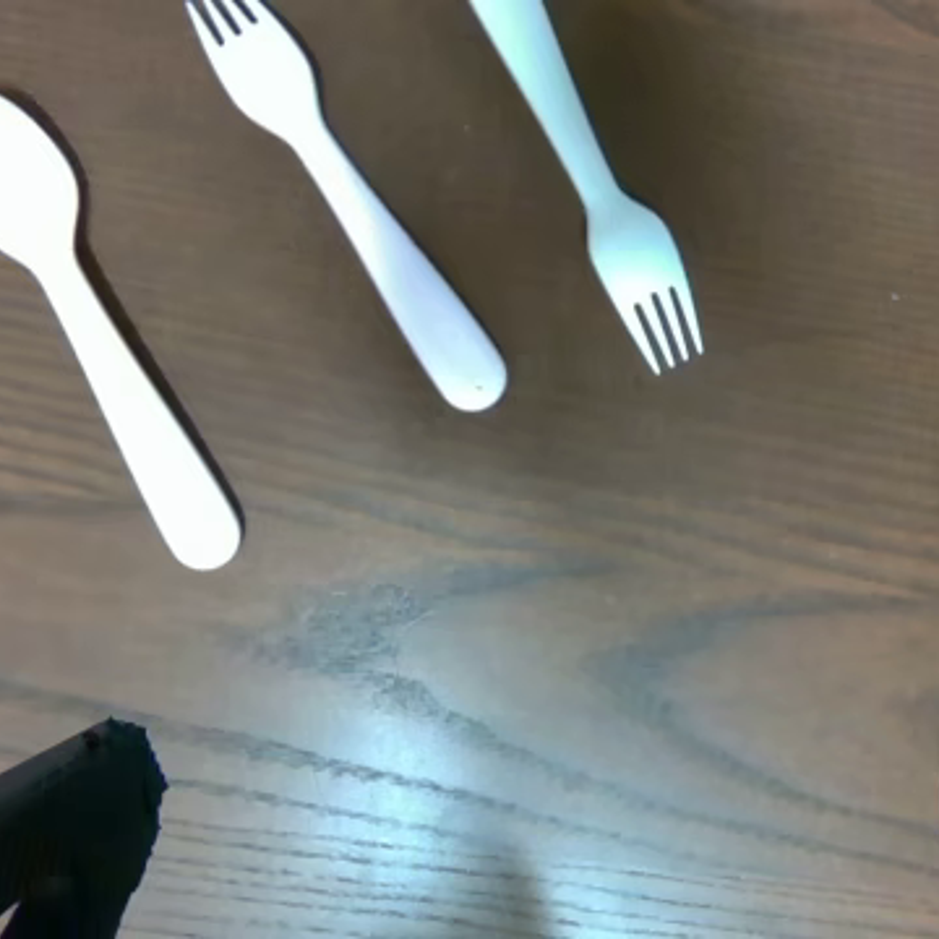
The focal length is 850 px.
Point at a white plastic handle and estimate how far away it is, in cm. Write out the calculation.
Pixel: (199, 522)
Edges: (58, 262), (220, 565)
Apparent size = √((220 − 58)² + (565 − 262)²) = 344 px
Actual size ≈ 10.8 cm
Distance = focal length × actual size ÷ apparent size = 850 × 10.8 ÷ 344 = 26.7 cm
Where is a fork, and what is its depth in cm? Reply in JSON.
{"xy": [632, 246], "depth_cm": 26.6}
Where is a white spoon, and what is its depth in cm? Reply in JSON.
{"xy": [11, 173], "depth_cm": 26.1}
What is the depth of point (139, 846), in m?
0.10
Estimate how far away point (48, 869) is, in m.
0.08
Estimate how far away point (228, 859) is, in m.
0.27
